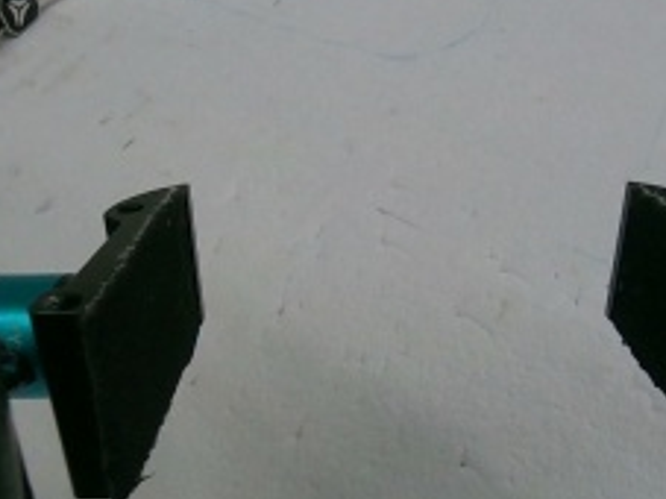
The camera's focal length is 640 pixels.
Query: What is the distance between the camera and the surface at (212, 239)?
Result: 18.0 centimetres
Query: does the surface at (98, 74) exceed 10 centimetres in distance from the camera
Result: Yes
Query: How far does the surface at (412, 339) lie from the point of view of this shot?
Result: 15.9 centimetres
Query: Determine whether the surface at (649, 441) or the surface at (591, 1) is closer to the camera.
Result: The surface at (649, 441)
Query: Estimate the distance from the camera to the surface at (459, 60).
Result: 22.5 centimetres
